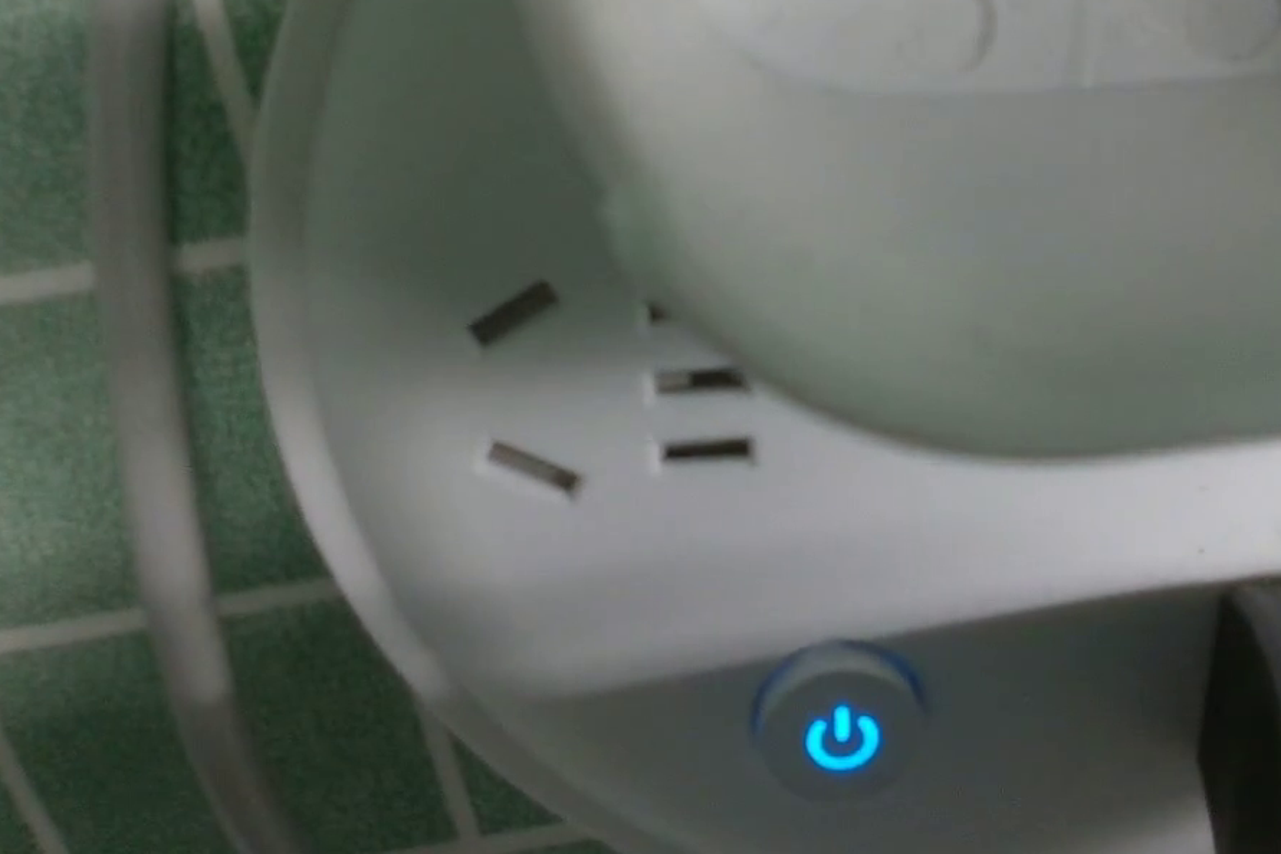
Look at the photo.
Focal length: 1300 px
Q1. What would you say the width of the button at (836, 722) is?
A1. 15 millimeters

